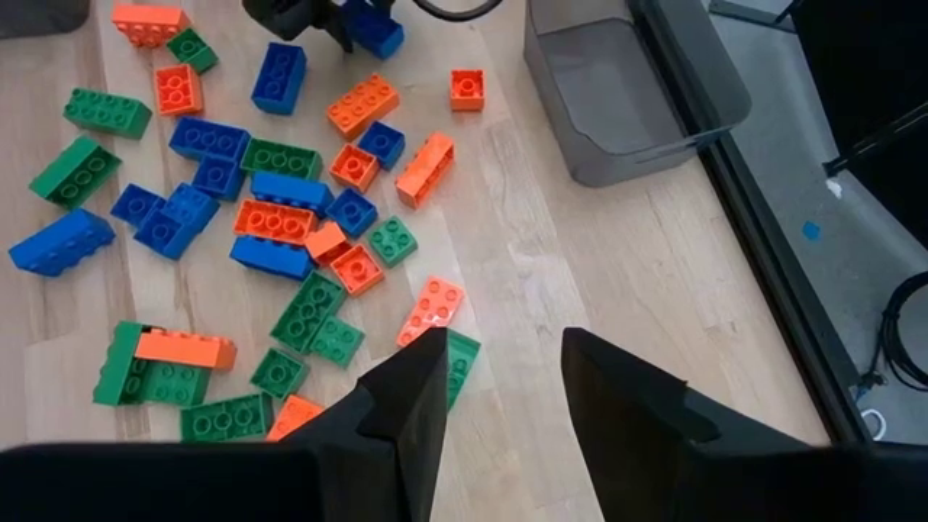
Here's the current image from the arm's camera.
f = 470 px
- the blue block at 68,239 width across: 38 millimeters
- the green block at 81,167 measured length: 63 millimeters
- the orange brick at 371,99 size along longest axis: 65 millimeters
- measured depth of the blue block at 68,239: 388 millimeters
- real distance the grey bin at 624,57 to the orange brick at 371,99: 261 millimeters
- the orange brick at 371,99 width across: 34 millimeters
